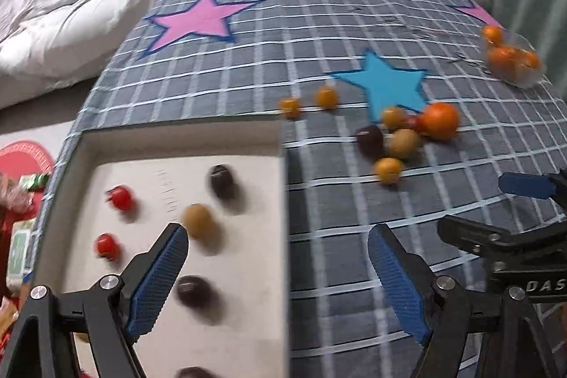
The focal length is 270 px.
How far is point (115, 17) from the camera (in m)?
0.81
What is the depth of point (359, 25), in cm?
36.6
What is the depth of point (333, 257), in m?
0.18
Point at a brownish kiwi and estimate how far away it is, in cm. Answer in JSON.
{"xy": [198, 222], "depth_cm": 17.9}
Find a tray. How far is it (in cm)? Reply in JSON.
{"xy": [185, 145], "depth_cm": 24.0}
